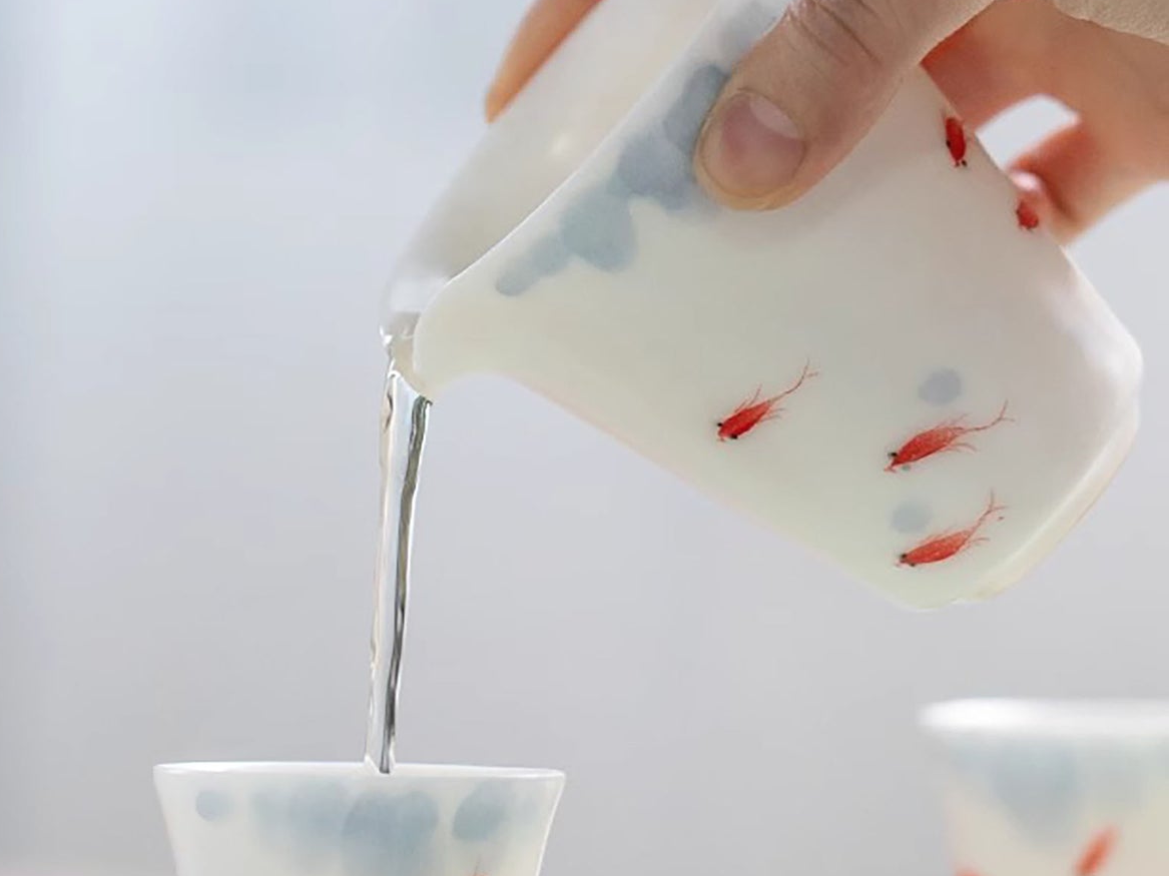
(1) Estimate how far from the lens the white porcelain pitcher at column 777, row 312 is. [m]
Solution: 0.663
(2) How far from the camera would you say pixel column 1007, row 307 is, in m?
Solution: 0.682
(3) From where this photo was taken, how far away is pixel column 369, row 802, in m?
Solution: 0.650
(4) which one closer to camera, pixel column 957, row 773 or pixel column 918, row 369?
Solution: pixel column 918, row 369
